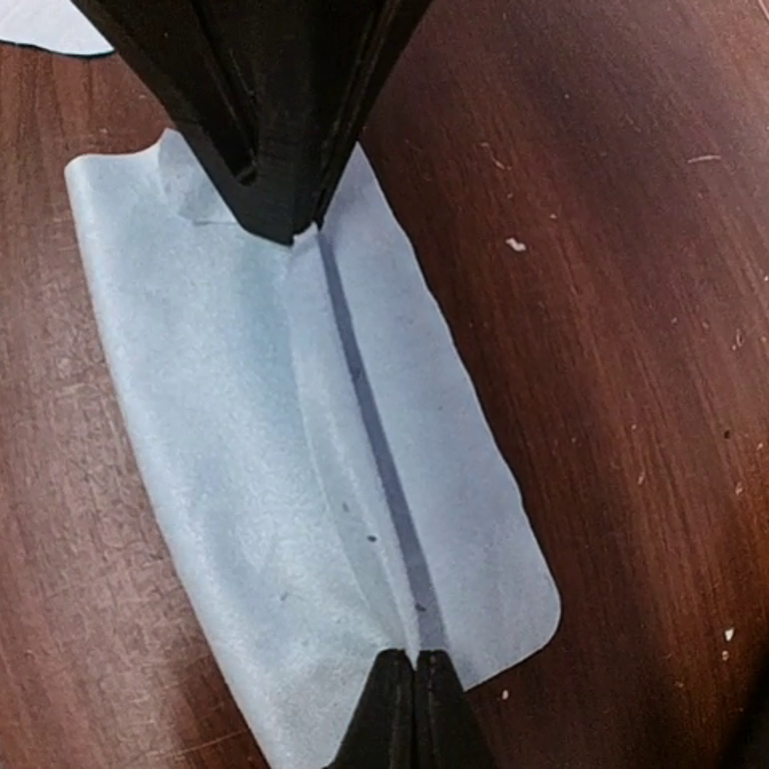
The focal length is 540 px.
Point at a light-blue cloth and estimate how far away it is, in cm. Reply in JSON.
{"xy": [330, 484], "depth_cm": 10.6}
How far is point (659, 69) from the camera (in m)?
0.162
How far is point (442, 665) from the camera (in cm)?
8.2
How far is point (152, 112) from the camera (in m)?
0.117
